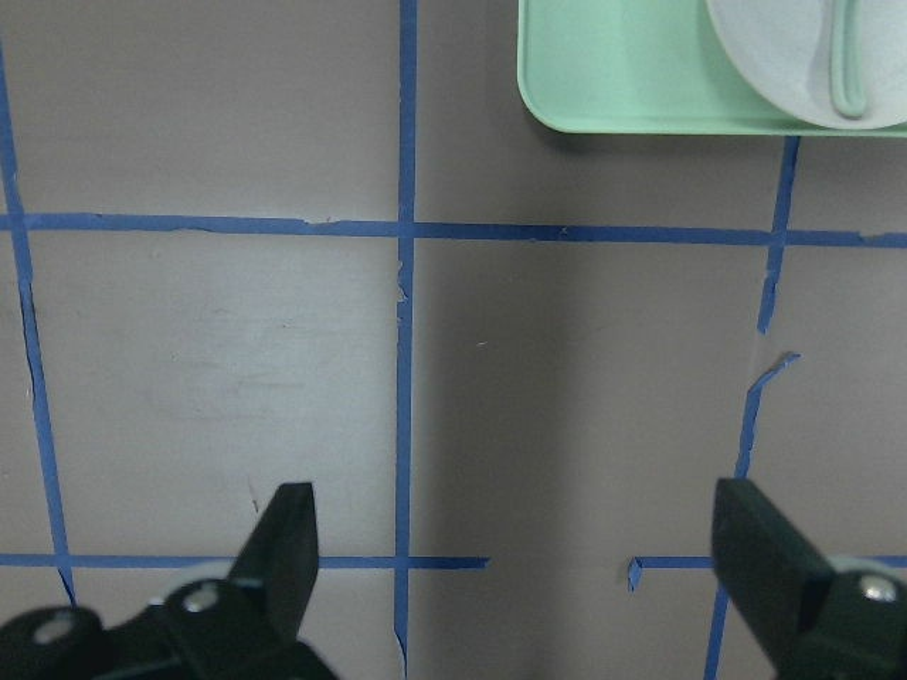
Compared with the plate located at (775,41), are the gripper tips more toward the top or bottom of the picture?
bottom
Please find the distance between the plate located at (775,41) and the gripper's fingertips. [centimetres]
35.9 cm
